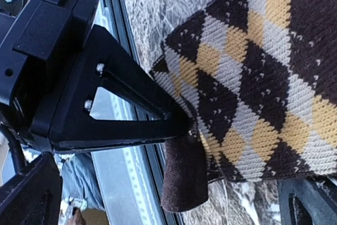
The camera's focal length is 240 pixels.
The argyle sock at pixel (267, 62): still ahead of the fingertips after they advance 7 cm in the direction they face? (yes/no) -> No.
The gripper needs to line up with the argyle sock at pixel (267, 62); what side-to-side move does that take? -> 4 cm right.
